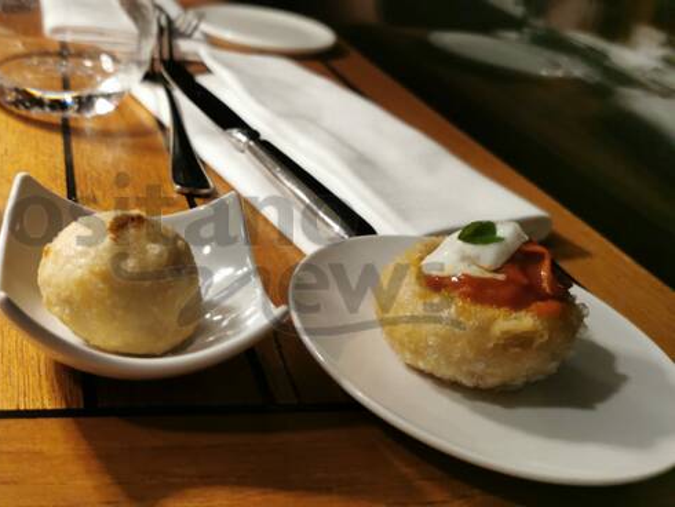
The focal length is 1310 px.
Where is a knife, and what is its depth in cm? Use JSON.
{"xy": [272, 159], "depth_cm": 54.8}
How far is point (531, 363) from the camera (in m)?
0.414
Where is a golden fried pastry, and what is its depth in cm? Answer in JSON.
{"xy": [481, 316], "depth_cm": 41.6}
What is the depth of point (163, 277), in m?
0.409
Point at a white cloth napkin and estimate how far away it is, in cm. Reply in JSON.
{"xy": [340, 150], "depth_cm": 56.5}
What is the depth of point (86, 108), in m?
0.608
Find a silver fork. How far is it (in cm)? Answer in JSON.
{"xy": [178, 134], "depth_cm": 58.2}
